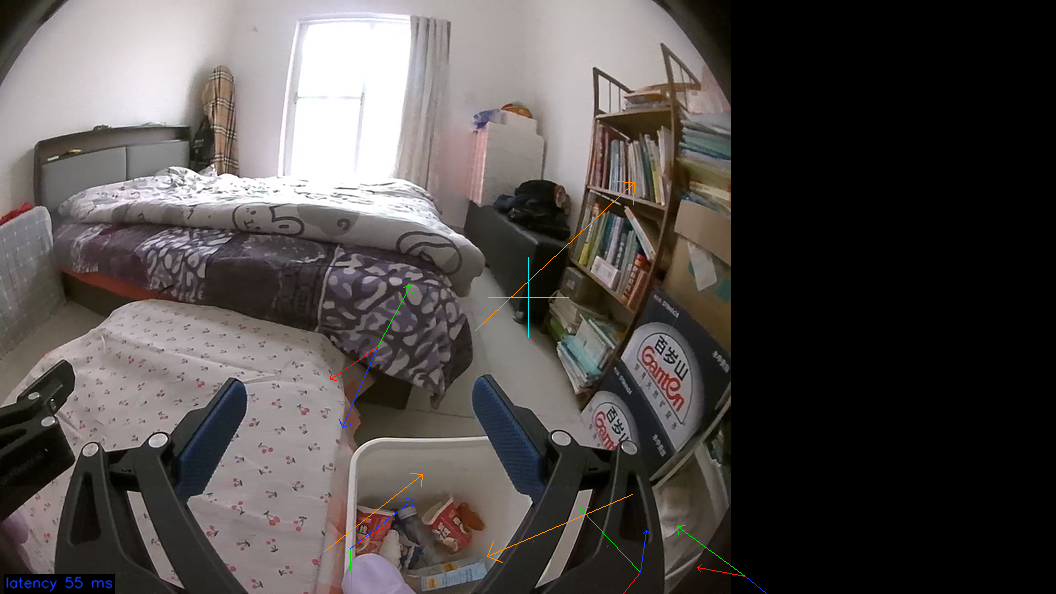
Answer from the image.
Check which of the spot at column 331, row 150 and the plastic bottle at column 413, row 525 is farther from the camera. the spot at column 331, row 150
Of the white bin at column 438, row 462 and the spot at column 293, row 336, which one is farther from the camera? the spot at column 293, row 336
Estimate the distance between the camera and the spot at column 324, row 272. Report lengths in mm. approximately 519 mm
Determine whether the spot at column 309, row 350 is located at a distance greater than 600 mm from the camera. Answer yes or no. no
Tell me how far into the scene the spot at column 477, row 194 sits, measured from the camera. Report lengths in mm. approximately 1811 mm
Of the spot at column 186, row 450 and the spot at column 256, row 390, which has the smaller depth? the spot at column 186, row 450
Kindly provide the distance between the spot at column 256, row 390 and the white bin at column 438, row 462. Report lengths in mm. approximately 262 mm
